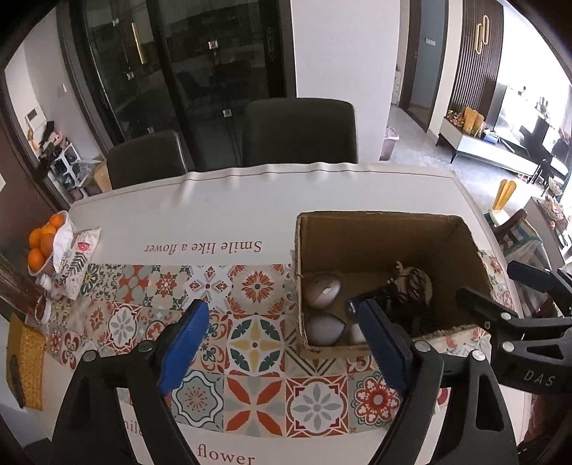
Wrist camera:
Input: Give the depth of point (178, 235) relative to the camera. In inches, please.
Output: It's about 17.2 inches away.
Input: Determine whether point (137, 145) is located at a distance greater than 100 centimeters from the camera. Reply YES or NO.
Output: NO.
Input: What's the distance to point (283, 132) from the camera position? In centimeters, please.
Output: That's 63.7 centimeters.
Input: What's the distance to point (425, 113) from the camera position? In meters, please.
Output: 2.391 meters from the camera.
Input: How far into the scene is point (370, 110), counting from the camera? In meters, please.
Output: Around 1.113 meters.
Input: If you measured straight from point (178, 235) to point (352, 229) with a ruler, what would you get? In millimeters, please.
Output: About 359 millimeters, straight-line.
